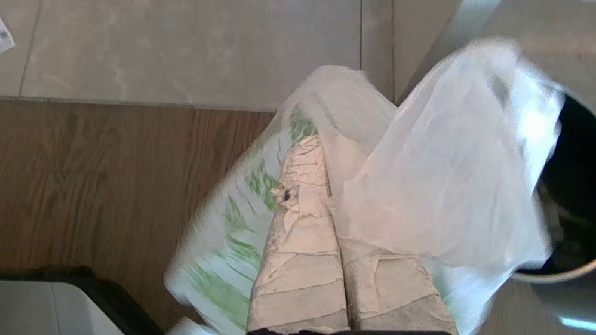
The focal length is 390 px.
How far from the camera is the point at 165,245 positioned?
62.7 cm

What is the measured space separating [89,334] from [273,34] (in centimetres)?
56.0

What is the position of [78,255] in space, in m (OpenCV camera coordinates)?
(-0.357, 0.143, 0.621)

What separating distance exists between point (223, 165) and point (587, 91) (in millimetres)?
692

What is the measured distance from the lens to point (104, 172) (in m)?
0.652

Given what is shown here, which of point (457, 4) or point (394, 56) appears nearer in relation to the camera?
point (457, 4)

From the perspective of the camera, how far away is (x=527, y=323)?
65.4 centimetres

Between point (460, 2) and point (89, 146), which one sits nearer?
point (460, 2)

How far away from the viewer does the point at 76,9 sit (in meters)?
0.725

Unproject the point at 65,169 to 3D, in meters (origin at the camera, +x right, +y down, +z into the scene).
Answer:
(-0.397, 0.003, 0.652)

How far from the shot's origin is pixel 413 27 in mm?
594

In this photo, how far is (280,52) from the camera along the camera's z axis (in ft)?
2.328

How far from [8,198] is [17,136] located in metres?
0.109

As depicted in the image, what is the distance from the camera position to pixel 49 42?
70.7 centimetres

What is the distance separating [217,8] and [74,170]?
0.391m

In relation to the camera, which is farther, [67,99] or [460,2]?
[67,99]

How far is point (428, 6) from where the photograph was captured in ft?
1.728
